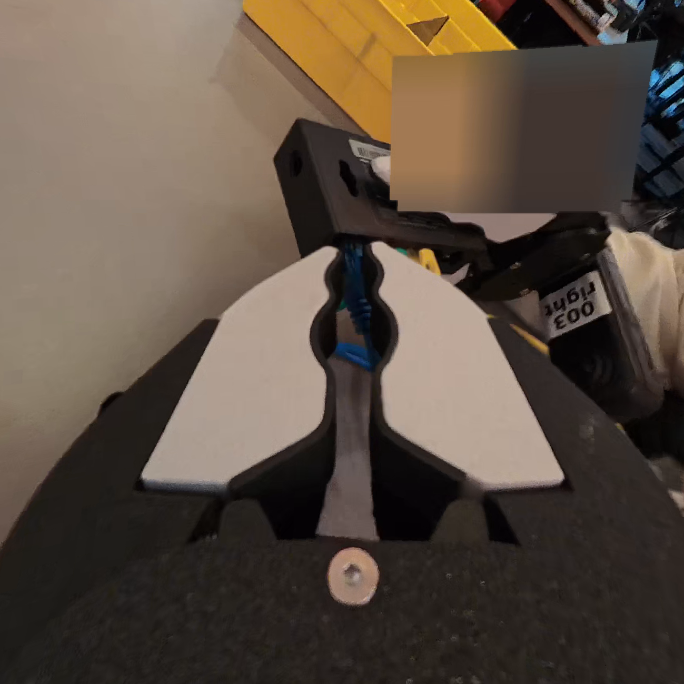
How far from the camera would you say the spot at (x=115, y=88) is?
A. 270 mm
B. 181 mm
A.
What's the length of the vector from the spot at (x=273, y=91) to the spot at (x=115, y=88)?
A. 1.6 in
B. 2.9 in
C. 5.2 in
C.
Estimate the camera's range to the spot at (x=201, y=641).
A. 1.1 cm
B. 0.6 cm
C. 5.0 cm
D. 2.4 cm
C.
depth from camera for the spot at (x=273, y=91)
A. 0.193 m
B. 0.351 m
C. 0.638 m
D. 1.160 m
B.
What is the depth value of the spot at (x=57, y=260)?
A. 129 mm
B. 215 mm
B.
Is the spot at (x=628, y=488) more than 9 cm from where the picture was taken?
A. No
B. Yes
A.
